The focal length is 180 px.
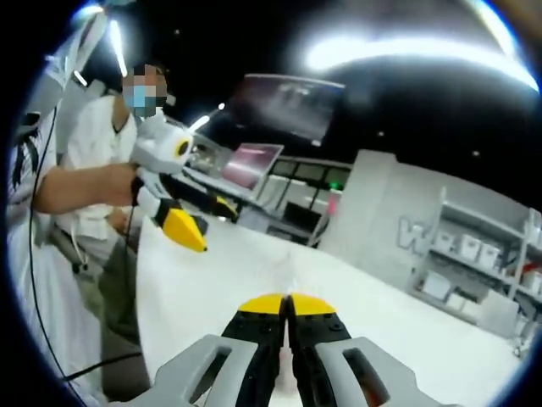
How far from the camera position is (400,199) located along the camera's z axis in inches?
77.64

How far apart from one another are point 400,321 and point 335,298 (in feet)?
0.599

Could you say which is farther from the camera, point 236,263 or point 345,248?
point 345,248

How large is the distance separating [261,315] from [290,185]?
11.762 feet

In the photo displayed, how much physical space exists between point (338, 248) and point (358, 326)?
215.8 cm

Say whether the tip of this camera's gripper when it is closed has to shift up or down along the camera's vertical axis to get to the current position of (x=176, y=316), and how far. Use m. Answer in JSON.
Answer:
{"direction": "down", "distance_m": 0.030}

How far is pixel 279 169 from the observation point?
12.874ft

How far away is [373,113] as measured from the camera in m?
1.875

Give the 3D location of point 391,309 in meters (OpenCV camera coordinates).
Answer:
(0.304, 0.270, 0.366)

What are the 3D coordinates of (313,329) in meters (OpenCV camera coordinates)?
(0.015, 0.056, 0.070)

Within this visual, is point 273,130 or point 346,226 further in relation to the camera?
point 346,226

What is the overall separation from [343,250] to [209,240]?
2156 millimetres

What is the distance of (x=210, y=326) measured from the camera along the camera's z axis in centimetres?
11.7

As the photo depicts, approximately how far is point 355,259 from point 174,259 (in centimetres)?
224.9

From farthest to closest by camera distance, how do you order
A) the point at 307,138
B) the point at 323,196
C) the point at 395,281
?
the point at 323,196 > the point at 395,281 > the point at 307,138

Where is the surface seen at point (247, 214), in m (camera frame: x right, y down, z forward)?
(-0.373, 0.047, 1.978)

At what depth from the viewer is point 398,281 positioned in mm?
1653

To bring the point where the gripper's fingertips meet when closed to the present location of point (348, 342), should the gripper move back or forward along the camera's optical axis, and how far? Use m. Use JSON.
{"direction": "back", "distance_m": 0.074}

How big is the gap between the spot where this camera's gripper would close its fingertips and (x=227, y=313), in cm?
8.1

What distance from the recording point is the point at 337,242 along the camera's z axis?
90.03 inches

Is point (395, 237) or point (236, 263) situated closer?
point (236, 263)

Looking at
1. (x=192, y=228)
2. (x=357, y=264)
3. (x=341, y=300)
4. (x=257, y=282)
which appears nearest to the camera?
(x=192, y=228)

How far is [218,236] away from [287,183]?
334.4 centimetres

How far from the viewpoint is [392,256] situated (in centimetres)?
181.1

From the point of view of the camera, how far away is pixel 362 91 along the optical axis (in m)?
1.631

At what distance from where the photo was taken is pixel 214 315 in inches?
5.36

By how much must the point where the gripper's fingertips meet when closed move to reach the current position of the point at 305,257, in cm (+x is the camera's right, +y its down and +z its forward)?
(7.7, 11.4, 50.0)
